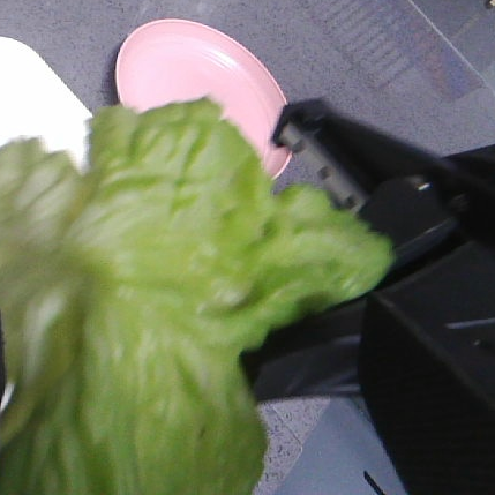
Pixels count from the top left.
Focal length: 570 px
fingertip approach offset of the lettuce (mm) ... 6
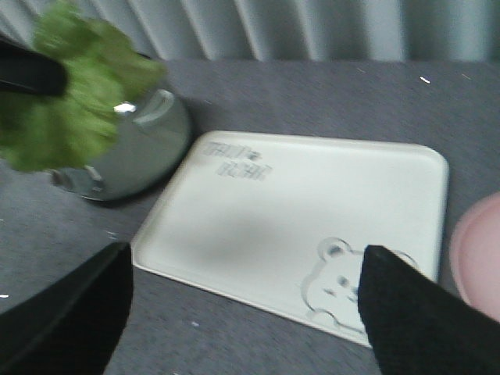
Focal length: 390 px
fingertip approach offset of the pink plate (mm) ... 240
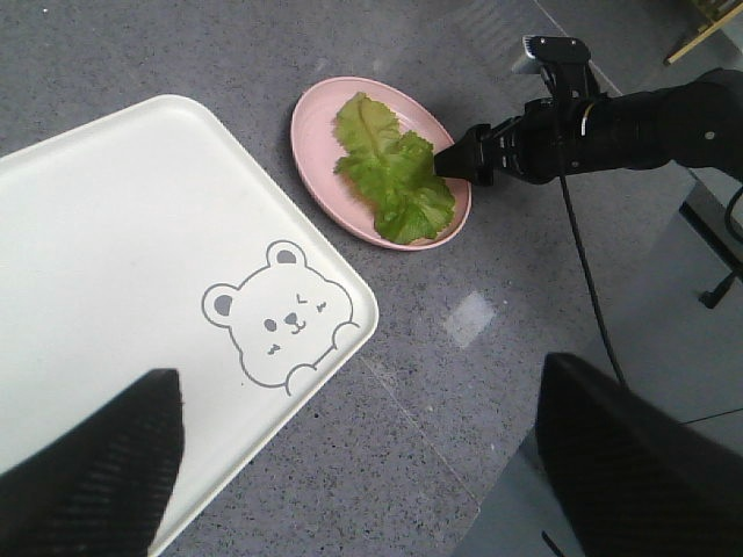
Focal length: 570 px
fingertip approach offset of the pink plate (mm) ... 442
